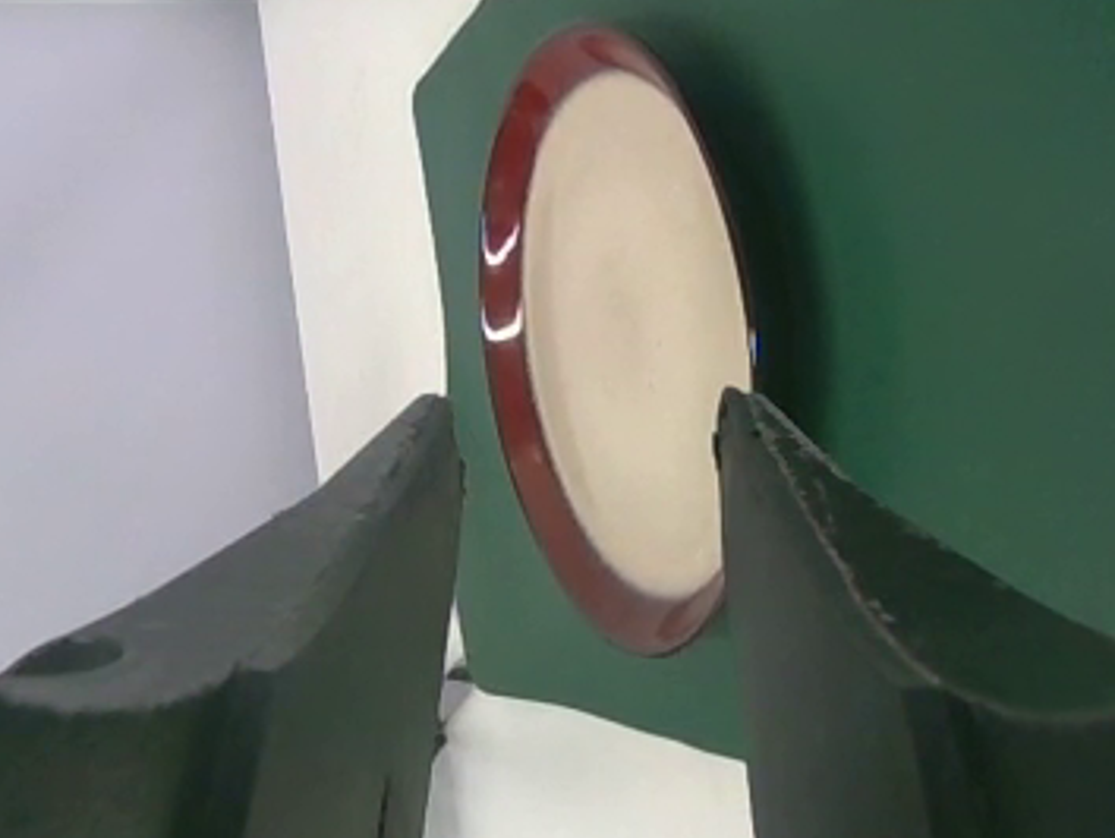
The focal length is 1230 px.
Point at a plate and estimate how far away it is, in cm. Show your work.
Position in the image: (615, 335)
Opposite edges: (586, 28), (649, 655)
Size in pixels = sqrt((649 - 586)^2 + (655 - 28)^2) = 630 px
Actual size ≈ 19.5 cm
Distance = focal length * actual size / size in pixels = 1230 * 19.5 / 630 = 38.1 cm
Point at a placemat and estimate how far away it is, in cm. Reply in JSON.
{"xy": [1009, 130], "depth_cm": 25.4}
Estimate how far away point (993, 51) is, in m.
0.257
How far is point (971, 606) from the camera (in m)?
0.083
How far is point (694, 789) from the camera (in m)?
0.411
